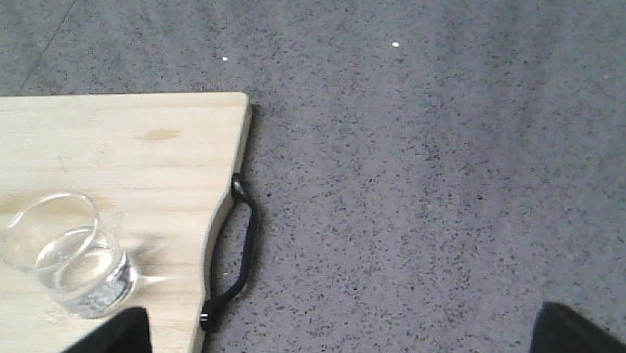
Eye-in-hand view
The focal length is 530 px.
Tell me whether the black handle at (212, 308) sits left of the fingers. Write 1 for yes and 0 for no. 1
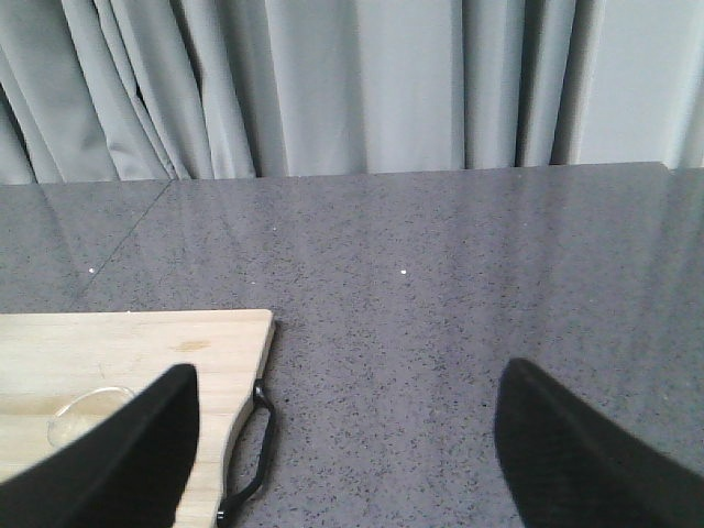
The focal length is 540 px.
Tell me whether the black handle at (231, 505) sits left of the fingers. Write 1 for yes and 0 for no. 1
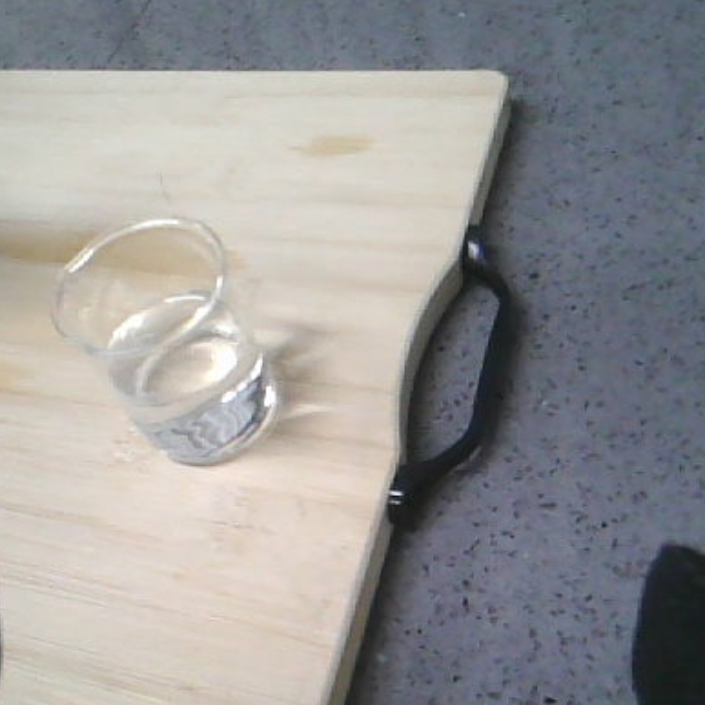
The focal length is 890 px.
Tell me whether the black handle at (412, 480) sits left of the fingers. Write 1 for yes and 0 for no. 0
